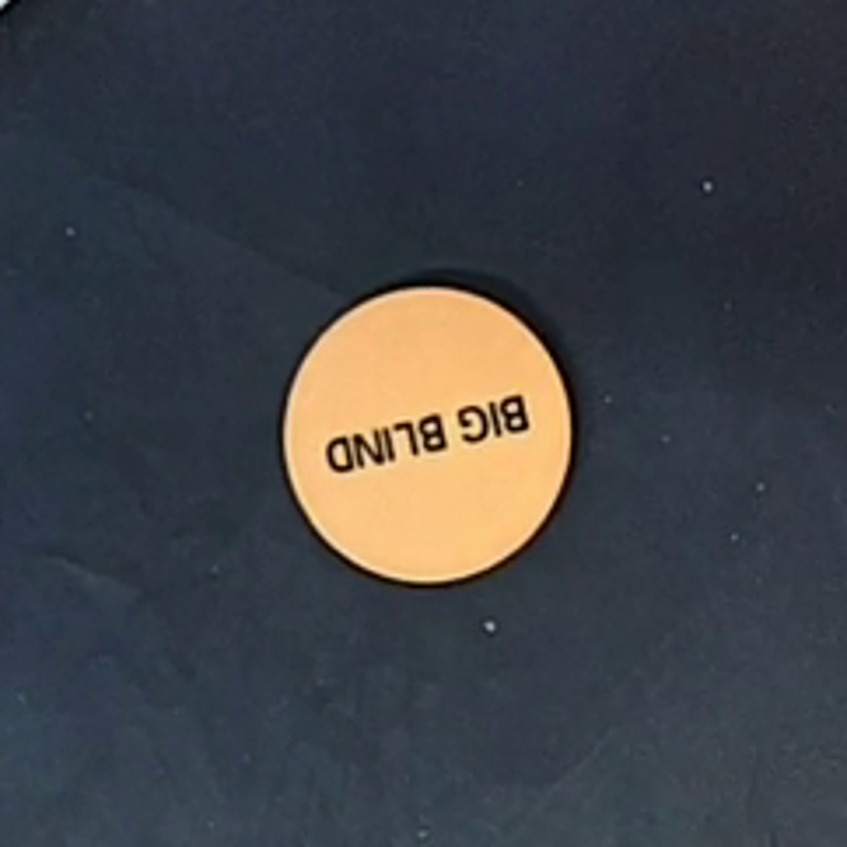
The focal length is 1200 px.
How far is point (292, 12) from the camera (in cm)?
21.2
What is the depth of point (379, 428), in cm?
20.0
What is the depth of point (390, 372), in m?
0.200
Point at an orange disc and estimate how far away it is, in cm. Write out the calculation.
Position in the image: (428, 411)
Edges: (427, 288), (427, 582)
Apparent size = 582 - 288 = 294 px
True size ≈ 4.9 cm
Depth = focal length · true size / apparent size = 1200 · 4.9 / 294 = 20.0 cm
